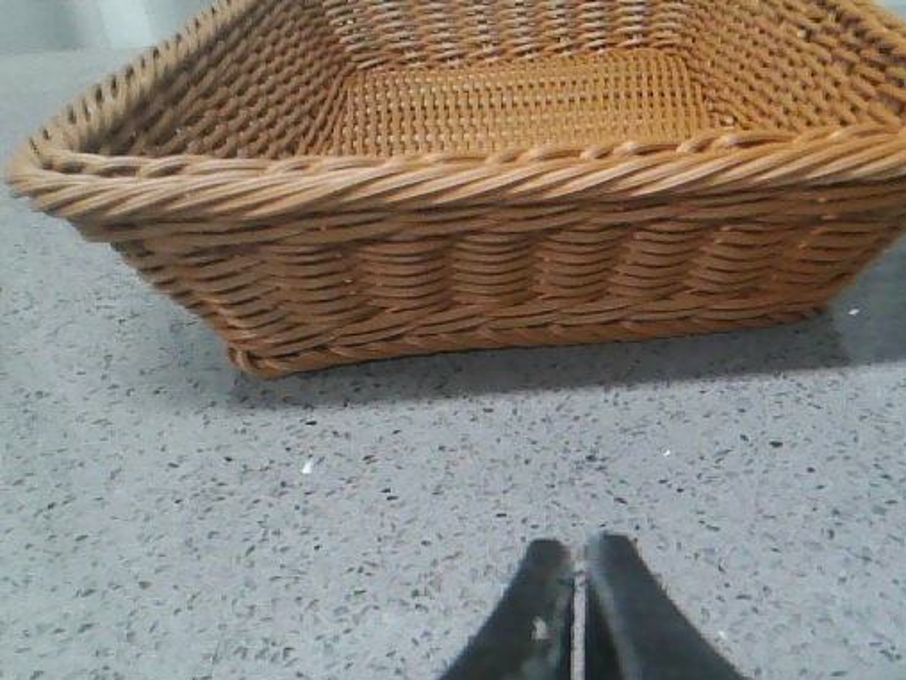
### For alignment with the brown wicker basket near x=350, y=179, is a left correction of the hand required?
yep

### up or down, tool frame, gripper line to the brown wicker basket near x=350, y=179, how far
Estimate: 4.9 cm up.

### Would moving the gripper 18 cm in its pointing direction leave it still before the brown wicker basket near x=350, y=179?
nope

